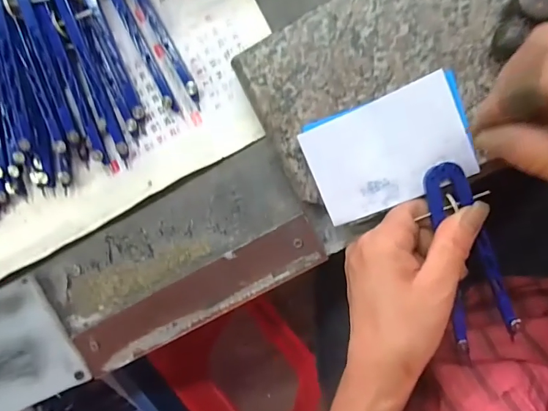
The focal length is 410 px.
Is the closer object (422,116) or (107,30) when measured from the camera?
(422,116)

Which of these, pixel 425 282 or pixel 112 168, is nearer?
pixel 425 282

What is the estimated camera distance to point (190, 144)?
29.6 centimetres

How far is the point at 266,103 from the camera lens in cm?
26.5

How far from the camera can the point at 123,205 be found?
1.000 feet

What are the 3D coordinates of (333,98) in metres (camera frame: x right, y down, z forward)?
(0.037, -0.066, 0.259)

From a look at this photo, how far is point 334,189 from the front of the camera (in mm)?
258

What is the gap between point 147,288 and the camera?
30.9 centimetres

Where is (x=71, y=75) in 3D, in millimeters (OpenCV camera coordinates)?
(-138, -89, 289)

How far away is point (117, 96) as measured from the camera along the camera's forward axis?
0.30m

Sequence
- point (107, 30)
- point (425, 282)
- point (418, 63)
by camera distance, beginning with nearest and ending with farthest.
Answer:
point (425, 282) → point (418, 63) → point (107, 30)

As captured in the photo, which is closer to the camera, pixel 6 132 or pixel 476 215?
pixel 476 215

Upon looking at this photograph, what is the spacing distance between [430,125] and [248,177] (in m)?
0.12

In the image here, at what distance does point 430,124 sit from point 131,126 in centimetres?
20.2

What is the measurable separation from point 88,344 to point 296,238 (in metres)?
0.18

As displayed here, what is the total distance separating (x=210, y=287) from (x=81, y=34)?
0.640 ft

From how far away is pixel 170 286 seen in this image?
30.6 cm

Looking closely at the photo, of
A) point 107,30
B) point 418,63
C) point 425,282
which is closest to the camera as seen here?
point 425,282

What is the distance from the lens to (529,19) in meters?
0.22

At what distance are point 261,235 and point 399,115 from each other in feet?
0.40

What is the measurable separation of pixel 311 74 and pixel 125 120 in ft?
0.45

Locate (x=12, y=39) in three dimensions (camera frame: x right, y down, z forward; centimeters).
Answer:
(-17.3, -10.9, 28.1)

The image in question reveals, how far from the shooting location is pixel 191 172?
0.30 metres
